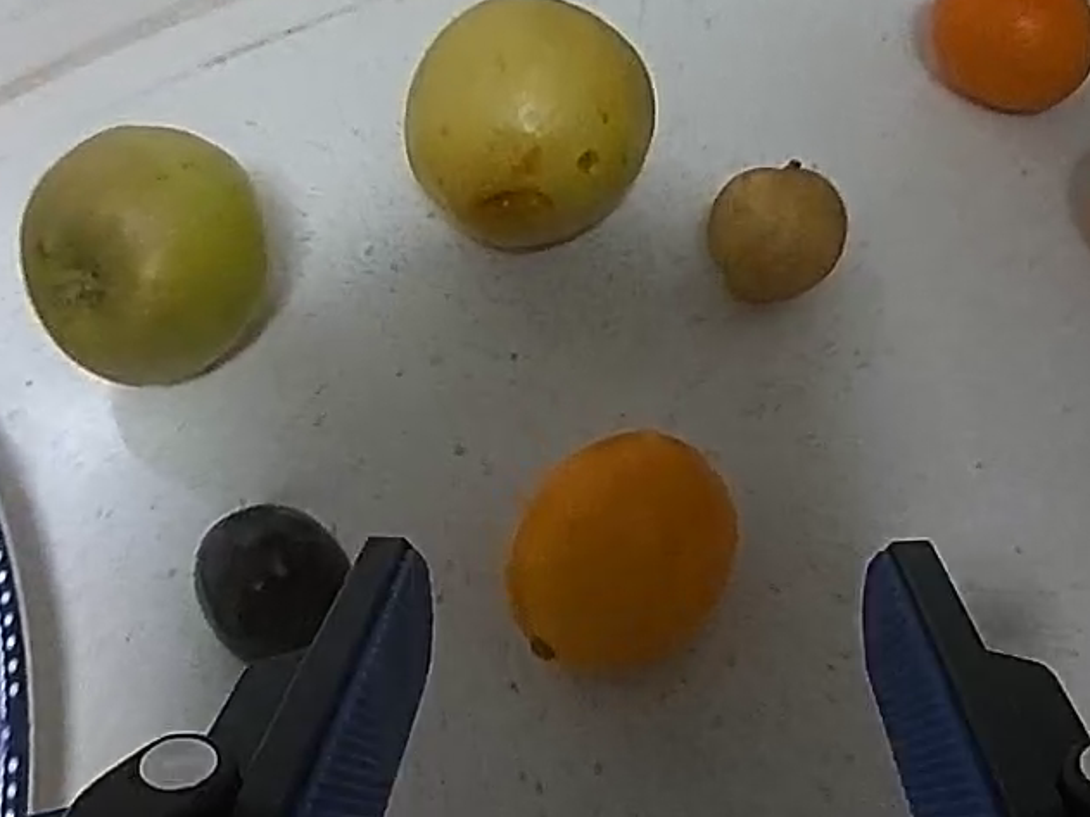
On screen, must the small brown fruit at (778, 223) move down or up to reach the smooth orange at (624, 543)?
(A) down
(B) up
(A) down

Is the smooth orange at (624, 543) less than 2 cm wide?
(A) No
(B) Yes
(A) No

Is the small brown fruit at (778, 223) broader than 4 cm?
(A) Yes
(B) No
(B) No

